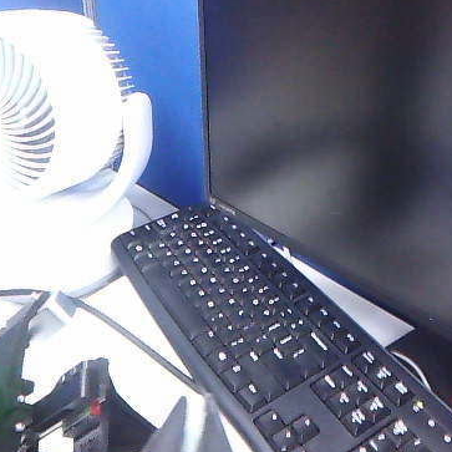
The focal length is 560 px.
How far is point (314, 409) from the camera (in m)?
0.459
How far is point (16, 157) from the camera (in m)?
0.574
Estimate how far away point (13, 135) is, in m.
0.572
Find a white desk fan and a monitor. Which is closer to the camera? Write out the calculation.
White desk fan: pixel (25, 113), depth: about 56.1 cm
Monitor: pixel (421, 51), depth: about 32.1 cm
Compare the depths: 32.1 < 56.1
Closer to the camera: monitor
